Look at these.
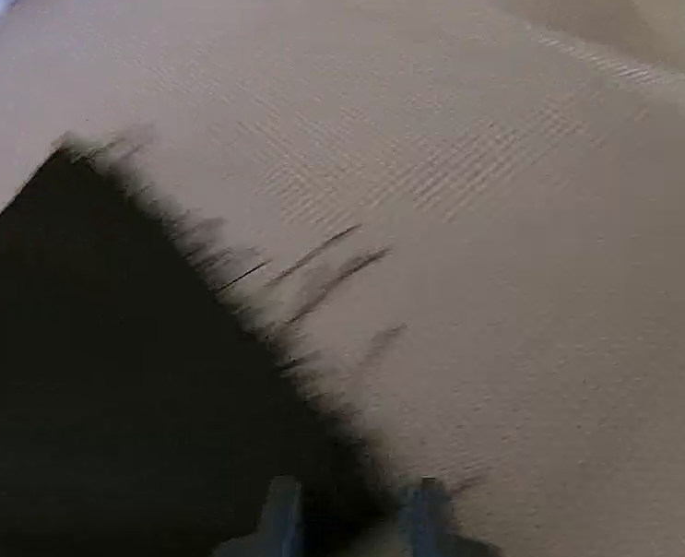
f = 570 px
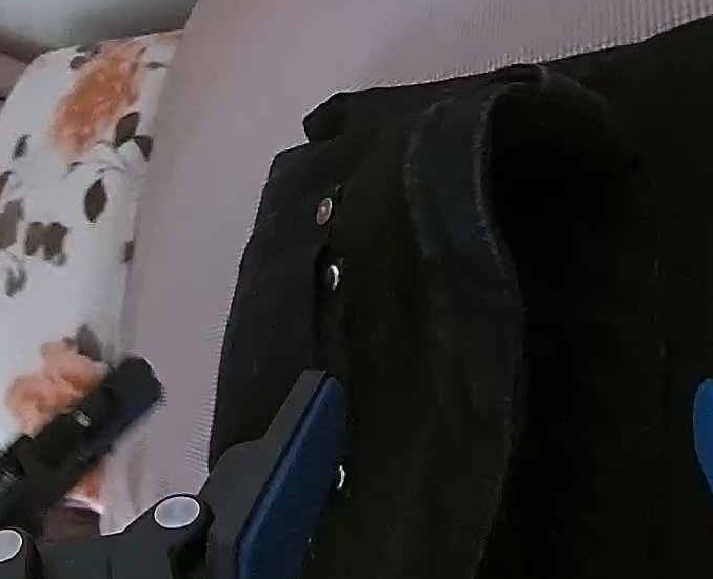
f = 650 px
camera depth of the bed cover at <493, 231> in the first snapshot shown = 16.3 centimetres.
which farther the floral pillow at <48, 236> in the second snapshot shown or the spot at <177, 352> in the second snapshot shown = The floral pillow at <48, 236> in the second snapshot shown.
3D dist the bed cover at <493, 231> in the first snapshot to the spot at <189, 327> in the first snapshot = 9.4 centimetres.
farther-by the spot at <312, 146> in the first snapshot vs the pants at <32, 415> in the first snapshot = 3.7 centimetres.
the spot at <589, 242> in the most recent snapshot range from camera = 16.4 centimetres.
